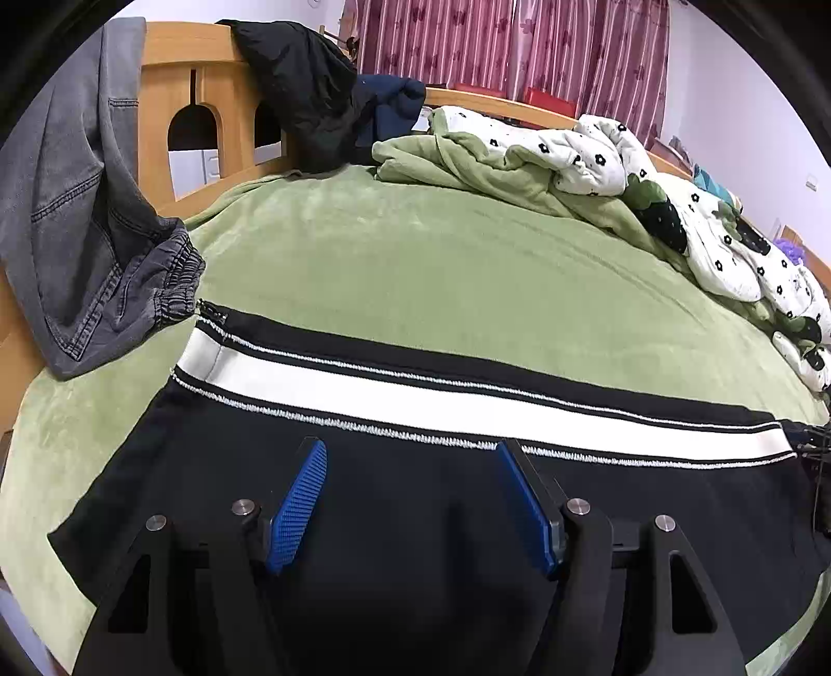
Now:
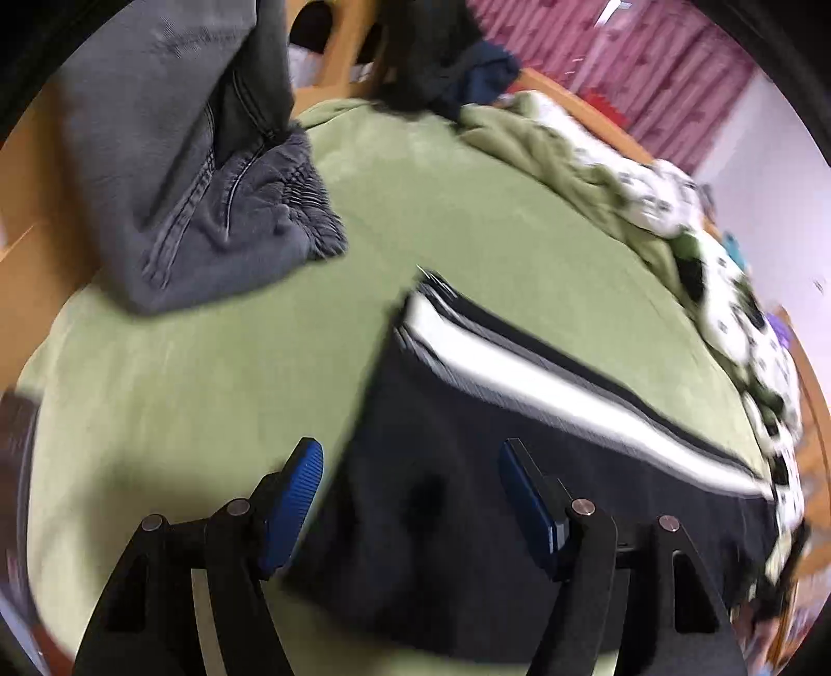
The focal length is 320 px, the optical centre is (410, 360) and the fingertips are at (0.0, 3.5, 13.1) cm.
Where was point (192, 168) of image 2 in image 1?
[99, 278]
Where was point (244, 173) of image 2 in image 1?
[136, 271]
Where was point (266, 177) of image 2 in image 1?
[149, 271]
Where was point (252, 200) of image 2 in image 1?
[143, 290]
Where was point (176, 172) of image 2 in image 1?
[87, 284]
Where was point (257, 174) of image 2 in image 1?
[142, 270]
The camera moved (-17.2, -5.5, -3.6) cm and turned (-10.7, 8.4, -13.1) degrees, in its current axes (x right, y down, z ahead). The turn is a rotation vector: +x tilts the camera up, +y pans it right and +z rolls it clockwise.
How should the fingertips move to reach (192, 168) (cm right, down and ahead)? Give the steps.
Match in image 1: (99, 278)
Lens distortion: too large to triangulate
Depth by eye ≈ 17.6 cm
Right of the camera ≈ -17.5 cm
Down from the camera ≈ -15.4 cm
Offset = (right, down, depth) - fingertips = (-17.5, -15.4, 17.6) - (0.0, 3.5, 13.1) = (-17.5, -18.9, 4.5) cm
Would closing now pinch that exact spot? no
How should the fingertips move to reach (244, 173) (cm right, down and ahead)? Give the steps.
Match in image 1: (136, 271)
Lens distortion: too large to triangulate
Depth by eye ≈ 22.0 cm
Right of the camera ≈ -14.7 cm
Down from the camera ≈ -16.6 cm
Offset = (right, down, depth) - fingertips = (-14.7, -16.6, 22.0) - (0.0, 3.5, 13.1) = (-14.7, -20.1, 8.9) cm
Would closing now pinch that exact spot? no
